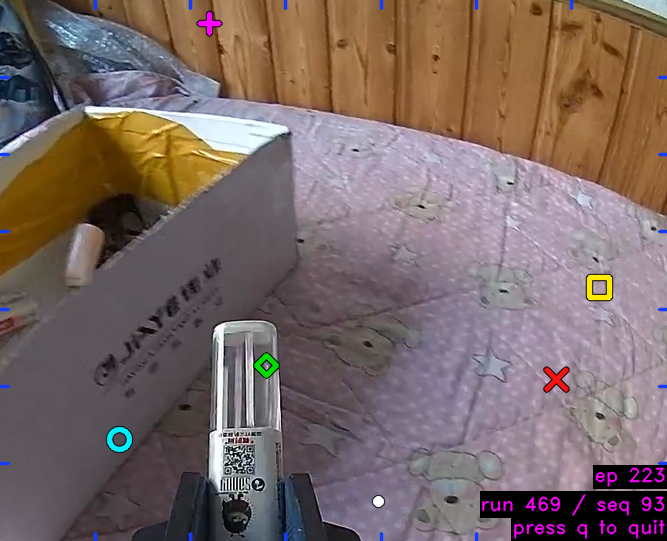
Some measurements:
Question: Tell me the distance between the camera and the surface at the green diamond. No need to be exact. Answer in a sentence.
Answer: I'd say 13cm.

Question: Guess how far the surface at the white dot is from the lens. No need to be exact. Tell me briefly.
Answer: About 25cm from the camera.

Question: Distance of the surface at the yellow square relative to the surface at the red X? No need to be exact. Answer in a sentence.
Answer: My estimate is 13cm.

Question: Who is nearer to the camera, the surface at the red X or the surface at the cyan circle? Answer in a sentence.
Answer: The surface at the cyan circle is in front.

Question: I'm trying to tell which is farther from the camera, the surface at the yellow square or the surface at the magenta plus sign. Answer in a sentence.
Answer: The surface at the magenta plus sign is the farther one.

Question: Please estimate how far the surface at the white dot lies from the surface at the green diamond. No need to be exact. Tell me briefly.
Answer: About 16cm apart.

